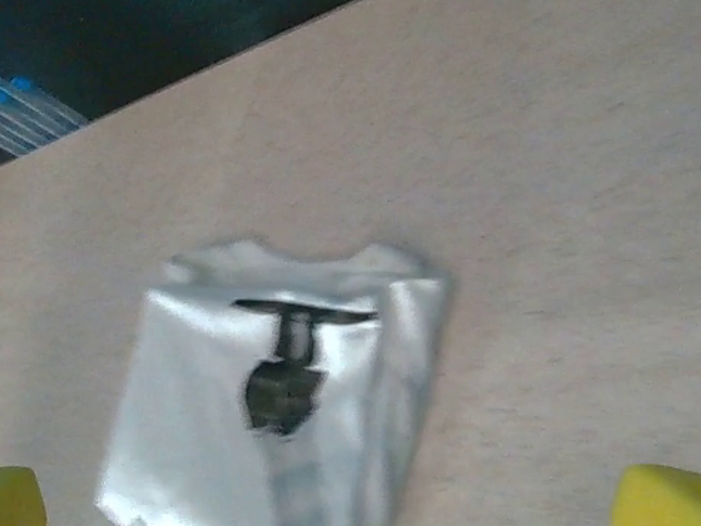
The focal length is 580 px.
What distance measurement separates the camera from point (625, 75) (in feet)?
1.32

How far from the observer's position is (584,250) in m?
0.38

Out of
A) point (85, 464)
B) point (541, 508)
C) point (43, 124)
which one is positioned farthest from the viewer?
point (43, 124)

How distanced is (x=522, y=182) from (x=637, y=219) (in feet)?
0.26

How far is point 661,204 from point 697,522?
33.8 centimetres

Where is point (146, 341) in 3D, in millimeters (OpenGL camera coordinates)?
(-169, -65, -470)

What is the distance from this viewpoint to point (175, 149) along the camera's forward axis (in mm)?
578

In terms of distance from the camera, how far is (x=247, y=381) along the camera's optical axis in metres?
0.43

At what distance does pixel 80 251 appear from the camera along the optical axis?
0.60 metres

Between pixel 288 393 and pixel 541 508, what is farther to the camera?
pixel 288 393

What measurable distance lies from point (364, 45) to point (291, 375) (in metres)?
0.29

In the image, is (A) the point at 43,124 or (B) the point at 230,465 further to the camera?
(A) the point at 43,124

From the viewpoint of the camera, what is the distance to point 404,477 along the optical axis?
38.9 cm

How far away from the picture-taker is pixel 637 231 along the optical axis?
14.67 inches

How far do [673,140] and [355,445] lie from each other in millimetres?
282

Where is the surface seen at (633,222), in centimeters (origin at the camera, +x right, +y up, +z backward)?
(17.7, 2.5, -37.5)

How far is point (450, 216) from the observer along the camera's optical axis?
42.9 centimetres

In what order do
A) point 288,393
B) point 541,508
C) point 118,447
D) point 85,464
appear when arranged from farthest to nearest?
point 85,464 → point 118,447 → point 288,393 → point 541,508

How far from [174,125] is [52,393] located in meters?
0.30

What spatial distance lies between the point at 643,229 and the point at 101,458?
0.47 metres

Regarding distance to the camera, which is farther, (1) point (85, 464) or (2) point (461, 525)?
(1) point (85, 464)

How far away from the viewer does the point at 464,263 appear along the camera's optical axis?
1.361ft

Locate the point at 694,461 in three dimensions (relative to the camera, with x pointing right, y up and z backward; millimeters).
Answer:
(189, -109, -325)
